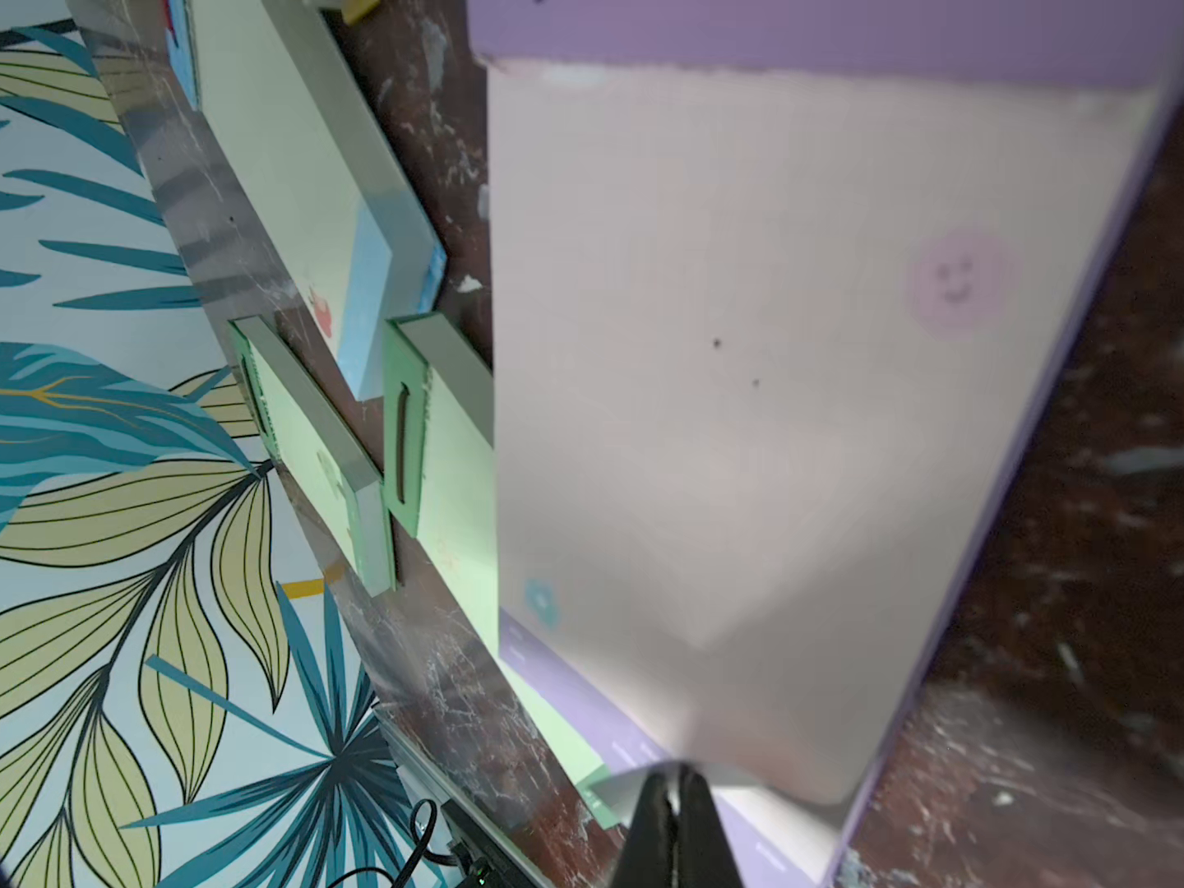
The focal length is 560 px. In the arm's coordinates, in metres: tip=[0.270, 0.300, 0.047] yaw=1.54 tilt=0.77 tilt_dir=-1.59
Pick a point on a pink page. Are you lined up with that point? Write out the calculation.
Pink page: pixel (746, 384)
Where the gripper would land, going straight down: (725, 748)
Offset right in the picture: about -0.001 m
Offset up in the picture: about 0.066 m
Picture right, in the arm's axes = (cos(yaw), sin(yaw)) = (cos(1.54), sin(1.54)) = (0.031, 1.000)
Picture up, in the arm's axes = (-sin(yaw), cos(yaw)) = (-1.000, 0.031)
Move = offset right * picture right + offset up * picture up = -0.001 * (0.031, 1.000) + 0.066 * (-1.000, 0.031) = (-0.066, 0.001) m
Goal = tip + move = (0.270, 0.300) + (-0.066, 0.001) = (0.204, 0.301) m
Length of the move = sqrt((-0.066)^2 + 0.001^2) = 0.066 m
Lined up (within 0.02 m)? 0.066 >= 0.02, so no
